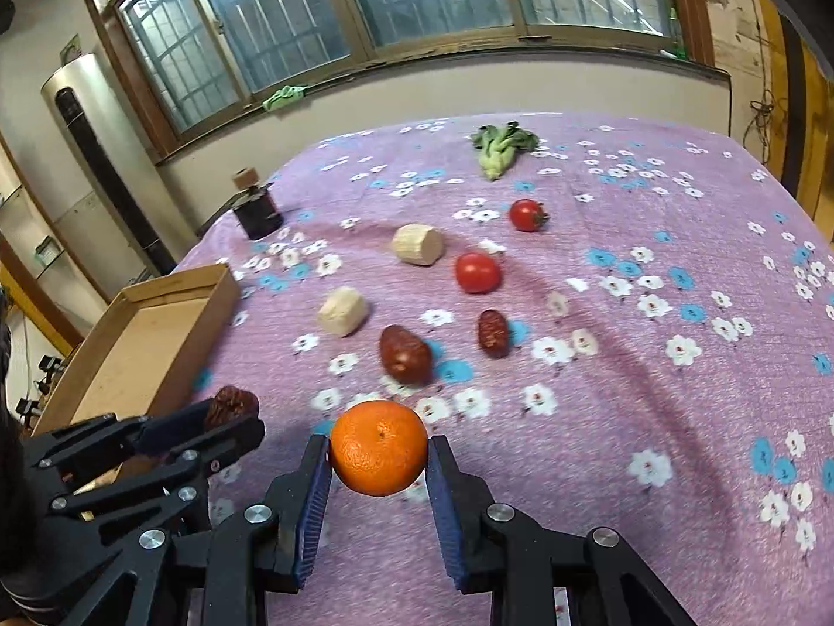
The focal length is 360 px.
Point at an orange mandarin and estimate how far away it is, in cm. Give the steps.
Pixel: (378, 448)
Endpoints: (378, 400), (378, 496)
Size in pixels = 496 - 400 = 96 px
Actual size: about 3.2 cm
Depth = focal length * actual size / size in pixels = 360 * 3.2 / 96 = 12.0 cm
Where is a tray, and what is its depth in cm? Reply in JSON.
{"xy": [179, 301], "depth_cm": 38.5}
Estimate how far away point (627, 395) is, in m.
0.163
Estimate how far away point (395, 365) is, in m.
0.207
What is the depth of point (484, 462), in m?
0.172
